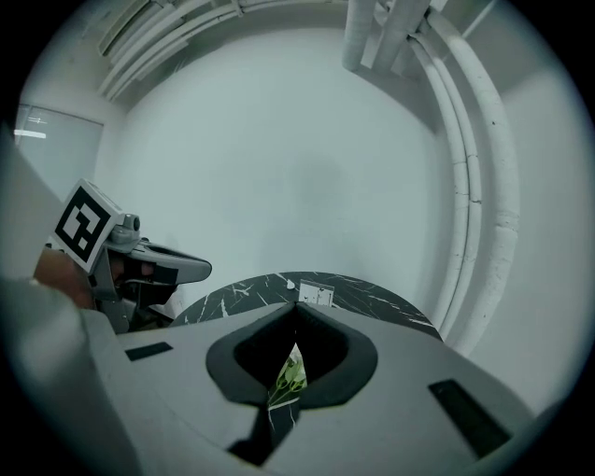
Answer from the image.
- Say the depth of point 317,257.
Options: 49.0cm | 72.1cm
- 72.1cm
- Guess how far point 205,287 is from the lens.
Options: 830.5cm | 178.8cm | 385.3cm | 82.9cm
- 82.9cm
- What's the spatial distance between point 205,287 and point 256,305?
Options: 31.2cm | 61.2cm
- 61.2cm
- does the camera sit more than 140cm from point 211,255
Options: No | Yes
- No
- Please report how much more distance separates the camera from point 199,136 than from point 256,305.
Options: 24.4cm | 38.2cm | 15.5cm | 59.9cm
- 24.4cm
- Range to point 262,131?
Options: 195.0cm | 112.5cm | 64.9cm | 338.1cm
- 64.9cm
